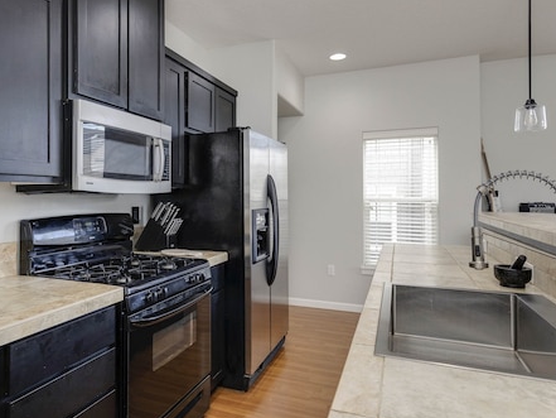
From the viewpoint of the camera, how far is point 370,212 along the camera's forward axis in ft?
15.2

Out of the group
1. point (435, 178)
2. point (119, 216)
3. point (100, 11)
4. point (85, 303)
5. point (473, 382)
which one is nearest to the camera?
point (473, 382)

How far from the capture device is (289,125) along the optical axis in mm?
4790

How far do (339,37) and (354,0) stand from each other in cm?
67

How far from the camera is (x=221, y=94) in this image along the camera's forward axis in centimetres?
336

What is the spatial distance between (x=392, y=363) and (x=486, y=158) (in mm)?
4046

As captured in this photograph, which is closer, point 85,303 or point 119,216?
point 85,303

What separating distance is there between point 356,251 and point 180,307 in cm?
291

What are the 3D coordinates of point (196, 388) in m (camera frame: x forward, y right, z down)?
(2.27, -0.47, 1.01)

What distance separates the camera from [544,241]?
1743 millimetres

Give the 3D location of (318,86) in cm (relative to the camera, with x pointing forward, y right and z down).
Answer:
(466, 46, -145)

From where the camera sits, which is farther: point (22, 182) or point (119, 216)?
point (119, 216)

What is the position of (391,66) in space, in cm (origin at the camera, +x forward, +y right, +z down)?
(441, 123, -157)

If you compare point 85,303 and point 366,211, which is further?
point 366,211

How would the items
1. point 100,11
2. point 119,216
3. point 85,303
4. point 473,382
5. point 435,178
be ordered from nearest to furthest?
point 473,382 → point 85,303 → point 100,11 → point 119,216 → point 435,178

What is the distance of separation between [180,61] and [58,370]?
2132 millimetres

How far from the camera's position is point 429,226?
4431 millimetres

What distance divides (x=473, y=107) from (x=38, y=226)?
409 centimetres

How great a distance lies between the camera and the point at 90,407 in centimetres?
150

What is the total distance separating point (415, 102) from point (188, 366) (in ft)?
11.6

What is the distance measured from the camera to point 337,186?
465 centimetres

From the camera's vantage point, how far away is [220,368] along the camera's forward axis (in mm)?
2715

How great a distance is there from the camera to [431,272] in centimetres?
212
